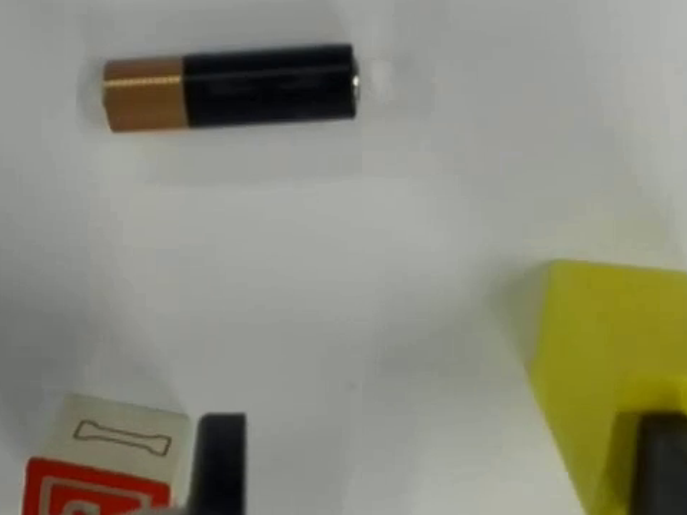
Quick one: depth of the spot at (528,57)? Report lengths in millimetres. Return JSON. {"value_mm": 202}
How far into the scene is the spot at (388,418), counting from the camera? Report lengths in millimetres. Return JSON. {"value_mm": 226}
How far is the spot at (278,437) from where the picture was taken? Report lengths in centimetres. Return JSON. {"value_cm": 22.7}
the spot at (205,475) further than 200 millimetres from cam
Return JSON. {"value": false}
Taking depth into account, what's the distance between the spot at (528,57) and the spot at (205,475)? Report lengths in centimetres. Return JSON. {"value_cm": 10.5}
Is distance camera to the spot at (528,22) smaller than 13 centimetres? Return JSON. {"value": false}
